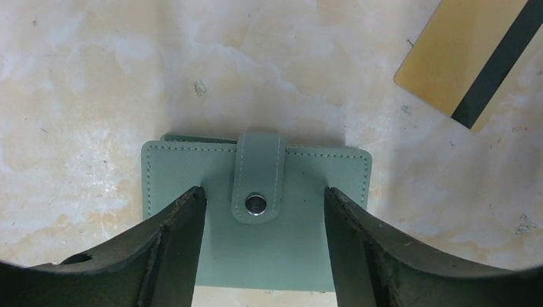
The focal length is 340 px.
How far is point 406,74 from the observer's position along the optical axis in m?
0.166

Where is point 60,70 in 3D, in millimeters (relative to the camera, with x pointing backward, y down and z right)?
(-160, -40, -103)

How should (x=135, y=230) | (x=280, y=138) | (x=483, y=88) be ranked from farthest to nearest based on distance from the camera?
(x=483, y=88)
(x=280, y=138)
(x=135, y=230)

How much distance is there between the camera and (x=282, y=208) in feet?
0.509

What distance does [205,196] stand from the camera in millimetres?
152

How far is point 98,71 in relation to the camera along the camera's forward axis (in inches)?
6.32

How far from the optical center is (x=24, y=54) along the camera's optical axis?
0.157 meters

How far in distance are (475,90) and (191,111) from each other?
5.63 inches

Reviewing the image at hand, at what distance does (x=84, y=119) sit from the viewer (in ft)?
0.540

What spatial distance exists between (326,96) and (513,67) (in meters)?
0.094

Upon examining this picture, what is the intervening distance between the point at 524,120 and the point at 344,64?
0.099 meters

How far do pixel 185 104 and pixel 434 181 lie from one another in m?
0.135

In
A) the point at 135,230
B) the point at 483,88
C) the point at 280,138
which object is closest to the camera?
the point at 135,230

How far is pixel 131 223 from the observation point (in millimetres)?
177

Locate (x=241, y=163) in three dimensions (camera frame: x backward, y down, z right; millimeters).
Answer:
(-146, 4, -13)

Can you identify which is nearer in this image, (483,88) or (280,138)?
(280,138)

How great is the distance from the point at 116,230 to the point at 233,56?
0.111m

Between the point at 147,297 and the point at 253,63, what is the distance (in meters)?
0.117

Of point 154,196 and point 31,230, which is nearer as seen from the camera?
point 154,196

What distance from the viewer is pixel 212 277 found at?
0.532 feet

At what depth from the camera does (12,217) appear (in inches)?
6.82

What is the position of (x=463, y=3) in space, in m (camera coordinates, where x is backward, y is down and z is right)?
(-0.161, -0.072, 0.092)
